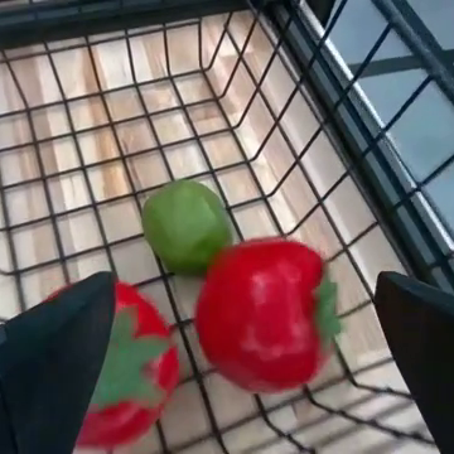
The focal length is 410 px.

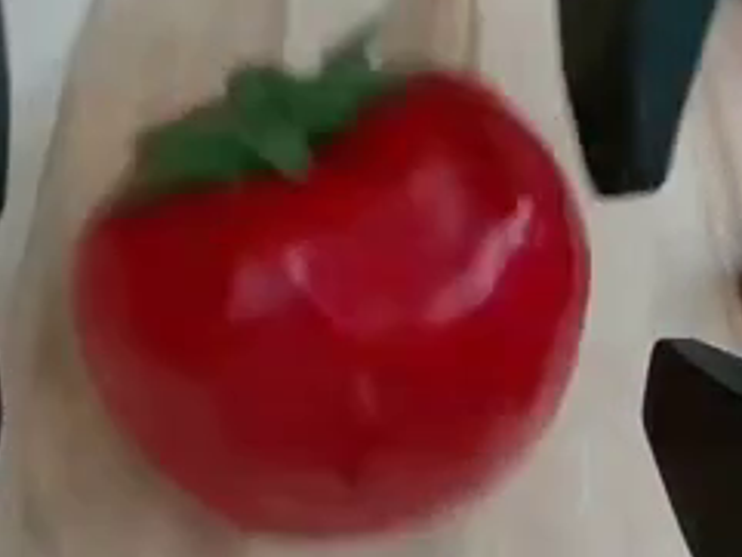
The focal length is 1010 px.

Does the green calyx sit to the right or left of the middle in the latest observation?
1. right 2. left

2. left

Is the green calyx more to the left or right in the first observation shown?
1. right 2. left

1. right

